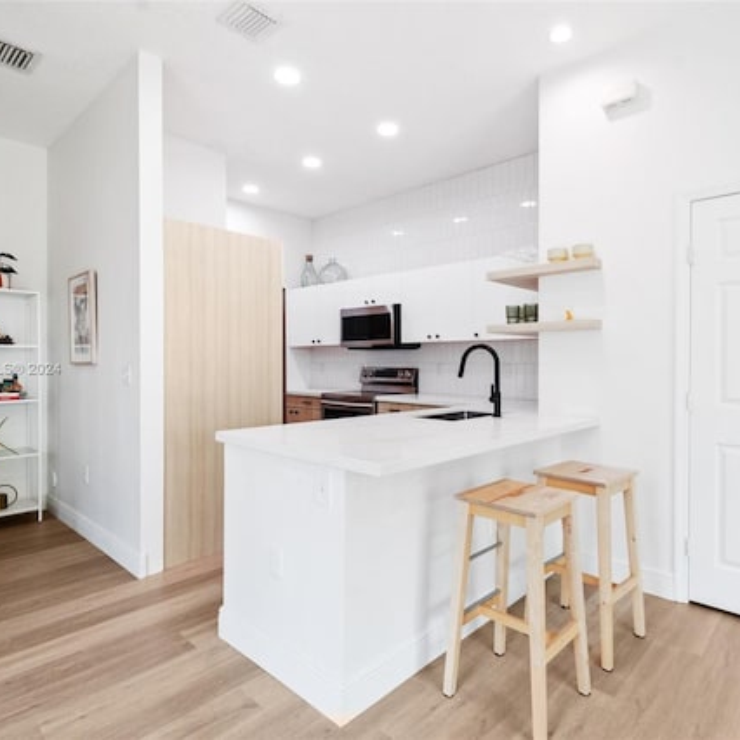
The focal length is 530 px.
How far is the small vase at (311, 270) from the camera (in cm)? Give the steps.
Edge pixels: (305, 255), (311, 285)
Physical size: about 34.9 cm
Size in pixels = sqrt((311 - 305)^2 + (285 - 255)^2) = 31 px
Depth = focal length * physical size / size in pixels = 530 * 34.9 / 31 = 596.7 cm
